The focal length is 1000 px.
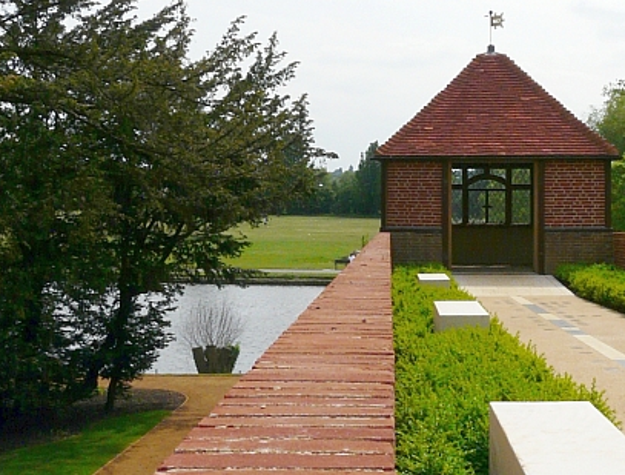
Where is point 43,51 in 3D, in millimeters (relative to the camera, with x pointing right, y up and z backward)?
(-4535, 3133, -17145)

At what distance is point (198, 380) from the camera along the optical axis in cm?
2746

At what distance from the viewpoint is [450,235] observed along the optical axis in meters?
26.2

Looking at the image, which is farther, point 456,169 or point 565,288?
point 456,169

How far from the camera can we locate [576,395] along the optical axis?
227 inches

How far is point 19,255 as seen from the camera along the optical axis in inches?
626

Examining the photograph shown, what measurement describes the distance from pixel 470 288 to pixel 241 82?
23.3 ft

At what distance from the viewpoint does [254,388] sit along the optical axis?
13.0 feet

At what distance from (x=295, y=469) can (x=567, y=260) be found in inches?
950

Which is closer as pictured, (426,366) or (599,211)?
(426,366)

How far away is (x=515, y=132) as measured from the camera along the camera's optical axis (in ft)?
88.2

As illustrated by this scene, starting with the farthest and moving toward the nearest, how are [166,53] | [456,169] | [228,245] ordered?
[456,169], [228,245], [166,53]

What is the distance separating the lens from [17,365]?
20.0 meters

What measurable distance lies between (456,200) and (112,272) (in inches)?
512

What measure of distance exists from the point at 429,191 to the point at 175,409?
8737mm

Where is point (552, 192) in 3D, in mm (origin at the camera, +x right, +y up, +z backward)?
(6307, 1173, -26096)

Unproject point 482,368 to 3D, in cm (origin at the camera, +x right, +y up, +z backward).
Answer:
(110, -84, -638)

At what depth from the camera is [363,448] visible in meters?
2.83

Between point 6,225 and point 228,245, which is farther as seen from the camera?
point 228,245

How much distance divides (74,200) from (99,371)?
7922 mm

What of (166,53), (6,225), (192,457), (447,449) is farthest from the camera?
(166,53)

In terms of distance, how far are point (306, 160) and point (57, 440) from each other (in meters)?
8.51

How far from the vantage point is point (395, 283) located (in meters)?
15.5
